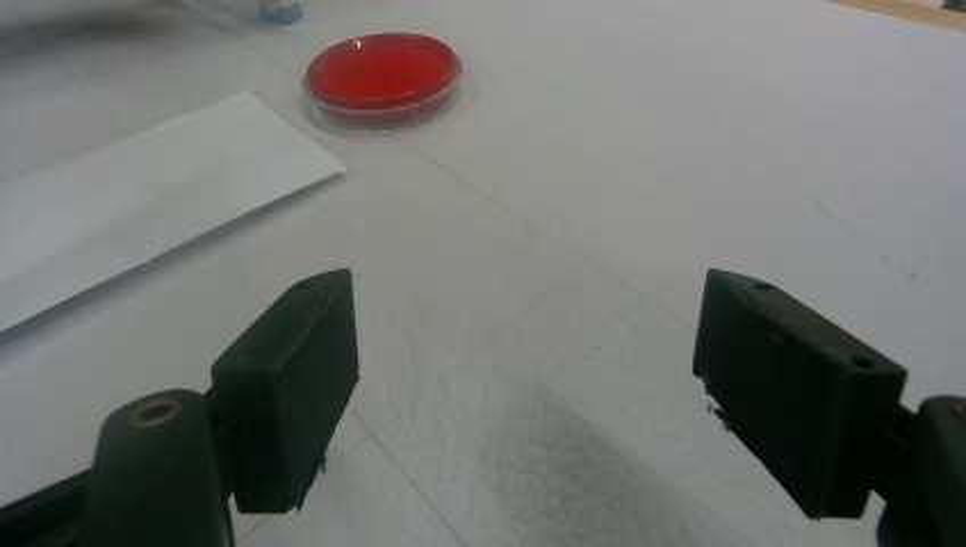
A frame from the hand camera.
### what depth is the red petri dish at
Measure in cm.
24.3 cm

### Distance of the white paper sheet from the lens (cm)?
19.5 cm

